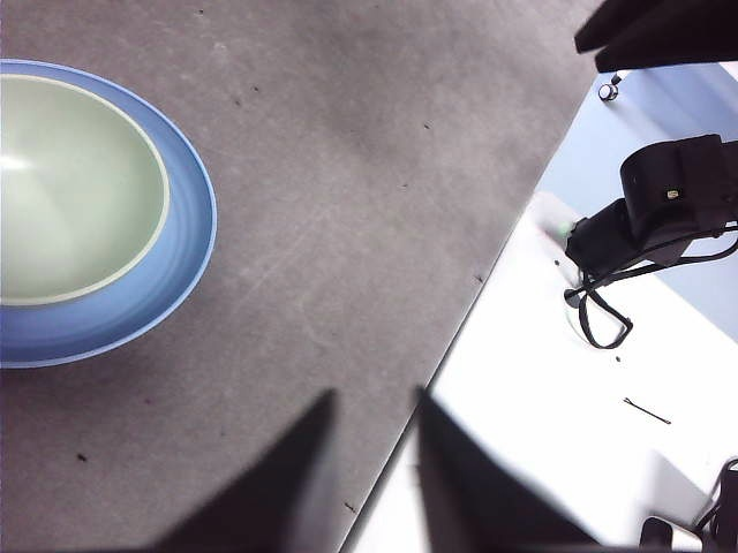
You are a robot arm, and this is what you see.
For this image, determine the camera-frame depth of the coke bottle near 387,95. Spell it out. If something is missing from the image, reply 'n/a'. n/a
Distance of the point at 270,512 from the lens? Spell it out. eighty millimetres
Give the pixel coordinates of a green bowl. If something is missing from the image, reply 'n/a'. 75,191
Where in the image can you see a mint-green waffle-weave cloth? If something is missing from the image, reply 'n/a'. n/a
